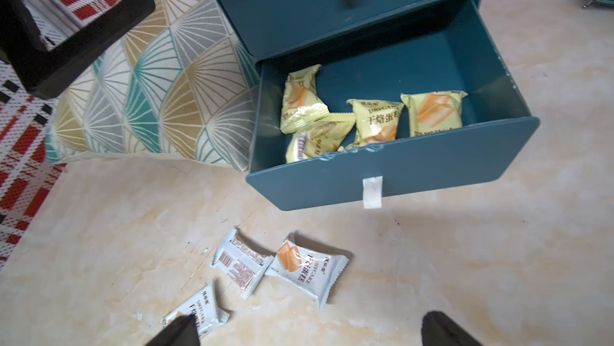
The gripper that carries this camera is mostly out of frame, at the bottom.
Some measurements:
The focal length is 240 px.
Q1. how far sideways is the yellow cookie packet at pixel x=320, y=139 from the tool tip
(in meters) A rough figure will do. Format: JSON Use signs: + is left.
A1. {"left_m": -0.01}

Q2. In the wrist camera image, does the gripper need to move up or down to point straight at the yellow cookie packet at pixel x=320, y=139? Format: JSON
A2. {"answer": "up"}

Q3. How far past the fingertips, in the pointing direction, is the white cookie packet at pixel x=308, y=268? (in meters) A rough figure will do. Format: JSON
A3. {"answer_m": 0.14}

